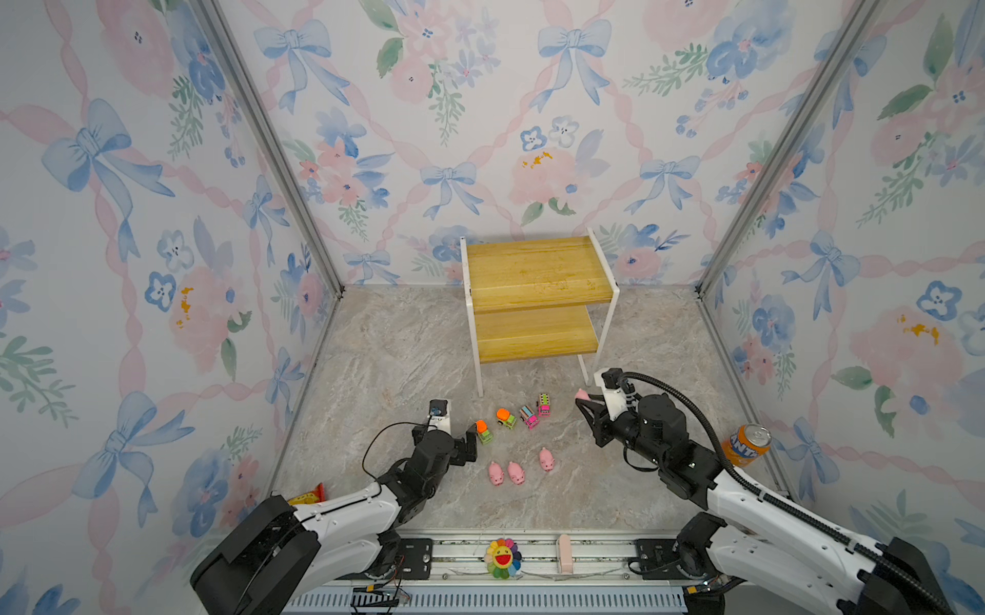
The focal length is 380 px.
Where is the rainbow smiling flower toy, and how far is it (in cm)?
(503, 557), 75.4 cm
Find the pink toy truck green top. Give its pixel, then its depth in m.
(545, 407), 0.935 m
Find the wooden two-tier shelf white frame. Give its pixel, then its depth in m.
(523, 292), 0.761 m
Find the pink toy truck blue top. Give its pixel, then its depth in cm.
(526, 413), 92.0 cm
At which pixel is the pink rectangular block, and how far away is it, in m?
(567, 566), 0.732 m
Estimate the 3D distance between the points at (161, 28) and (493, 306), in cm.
70.3
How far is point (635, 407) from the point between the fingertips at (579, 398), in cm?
11.3
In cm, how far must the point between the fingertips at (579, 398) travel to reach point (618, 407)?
11.4
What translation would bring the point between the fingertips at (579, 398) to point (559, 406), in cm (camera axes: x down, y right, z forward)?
5.0, -1.5, 16.6
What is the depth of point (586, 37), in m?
0.76
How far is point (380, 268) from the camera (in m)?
1.21
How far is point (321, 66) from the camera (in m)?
0.79
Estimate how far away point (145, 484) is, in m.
0.58
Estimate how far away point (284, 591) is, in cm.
43.2
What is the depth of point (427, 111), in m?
0.86
